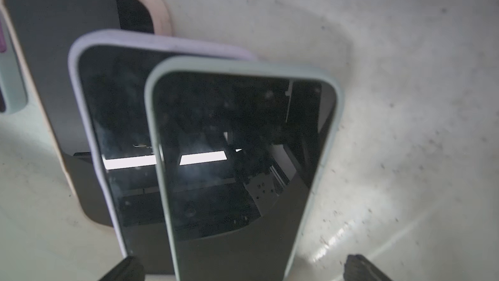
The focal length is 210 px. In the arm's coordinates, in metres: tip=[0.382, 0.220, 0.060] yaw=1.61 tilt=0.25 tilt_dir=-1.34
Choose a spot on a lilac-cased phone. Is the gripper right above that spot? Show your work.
Lilac-cased phone: at (99, 120)
Going straight down, the gripper lands at: (257, 213)
Gap right in the image ≈ -0.069 m
Gap up in the image ≈ 0.050 m
Image right, in the arm's axes = (cos(yaw), sin(yaw)) = (cos(1.61), sin(1.61)) = (-0.039, 0.999)
Image up, in the arm's axes = (-sin(yaw), cos(yaw)) = (-0.999, -0.039)
Move = gap right × image right + gap up × image up = -0.069 × (-0.039, 0.999) + 0.050 × (-0.999, -0.039) = (-0.047, -0.071) m
New position = tip + move = (0.382, 0.220) + (-0.047, -0.071) = (0.335, 0.149) m
Distance to move = √((-0.047)² + (-0.071)²) = 0.085 m
Lined up (within 0.02 m)? 0.085 ≥ 0.02, so no
